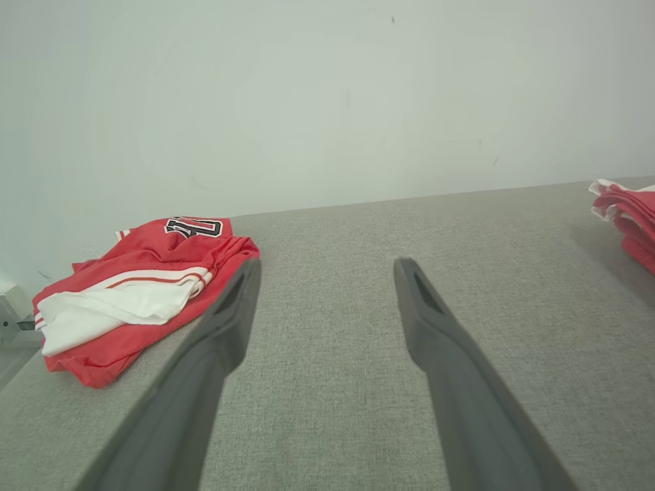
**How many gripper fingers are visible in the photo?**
There are two gripper fingers visible.

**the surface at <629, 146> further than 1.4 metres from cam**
no

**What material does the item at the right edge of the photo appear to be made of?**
Fabric

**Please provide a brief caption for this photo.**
Gripper facing red and white garments on a grey surface

